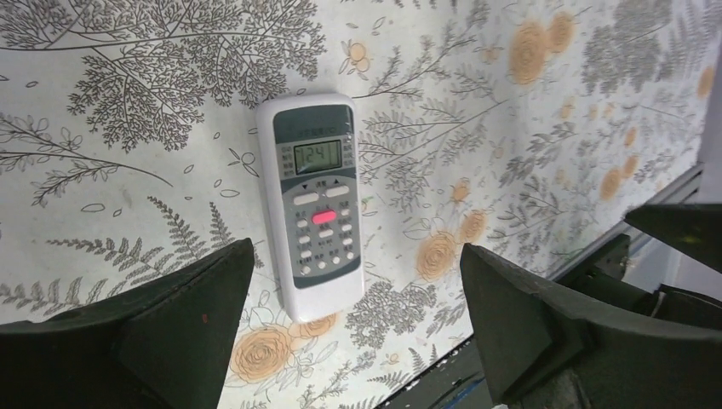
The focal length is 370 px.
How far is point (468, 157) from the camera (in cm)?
28.0
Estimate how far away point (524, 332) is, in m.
0.093
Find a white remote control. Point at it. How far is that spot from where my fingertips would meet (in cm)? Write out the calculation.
Where the fingertips would meet: pixel (357, 254), depth ≈ 14.9 cm
White remote control: pixel (306, 136), depth ≈ 19.0 cm
Ahead = object depth − fingertip depth = 19.0 − 14.9 = 4.1 cm
Right of the fingertips ≈ -2.7 cm
Down from the fingertips ≈ -5.6 cm
Straight-line distance = √(ahead² + right² + down²) = √(4.1² + (-2.7)² + (-5.6)²) = 7.4 cm
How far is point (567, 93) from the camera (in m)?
0.322
